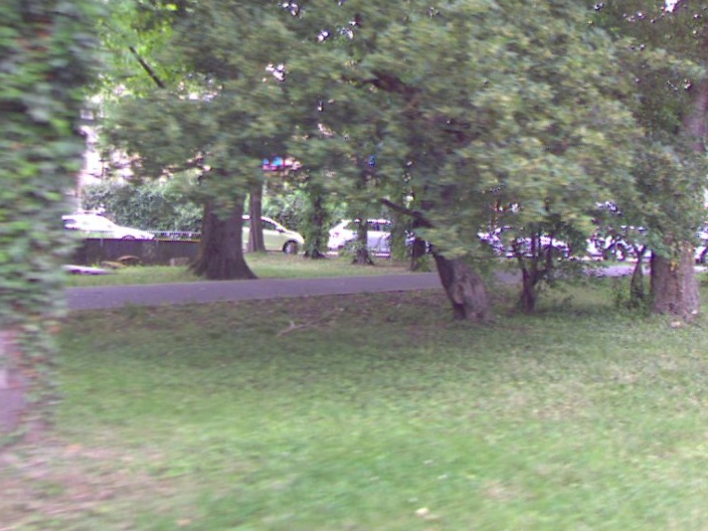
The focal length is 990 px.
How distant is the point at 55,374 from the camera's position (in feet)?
28.0

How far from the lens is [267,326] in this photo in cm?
1253

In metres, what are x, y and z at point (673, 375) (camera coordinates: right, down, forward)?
(2.88, 0.95, 9.59)

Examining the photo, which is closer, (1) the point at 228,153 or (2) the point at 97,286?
(1) the point at 228,153

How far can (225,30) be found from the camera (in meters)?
8.37

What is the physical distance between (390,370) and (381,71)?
8.70ft

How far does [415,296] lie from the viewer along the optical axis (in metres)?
17.1

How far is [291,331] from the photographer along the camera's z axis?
12484mm

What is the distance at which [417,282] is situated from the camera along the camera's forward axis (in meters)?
19.0

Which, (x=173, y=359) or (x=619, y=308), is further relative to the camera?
(x=619, y=308)

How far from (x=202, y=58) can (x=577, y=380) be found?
197 inches

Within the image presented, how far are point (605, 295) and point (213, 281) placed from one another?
293 inches

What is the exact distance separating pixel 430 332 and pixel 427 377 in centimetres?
375

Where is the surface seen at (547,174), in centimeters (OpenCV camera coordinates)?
(138, -64, 739)

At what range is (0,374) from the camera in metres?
8.02

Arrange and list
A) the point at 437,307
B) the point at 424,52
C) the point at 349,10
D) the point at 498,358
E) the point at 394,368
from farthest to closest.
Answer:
the point at 437,307 → the point at 498,358 → the point at 394,368 → the point at 349,10 → the point at 424,52

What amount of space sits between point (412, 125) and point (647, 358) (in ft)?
12.6

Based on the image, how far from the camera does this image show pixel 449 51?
7.35m

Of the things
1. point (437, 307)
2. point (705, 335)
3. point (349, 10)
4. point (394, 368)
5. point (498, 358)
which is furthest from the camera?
point (437, 307)

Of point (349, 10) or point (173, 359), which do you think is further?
point (173, 359)

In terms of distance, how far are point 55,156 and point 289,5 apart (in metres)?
4.52

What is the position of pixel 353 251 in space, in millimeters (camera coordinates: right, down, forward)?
(-64, -417, 29232)

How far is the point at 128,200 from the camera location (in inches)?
373
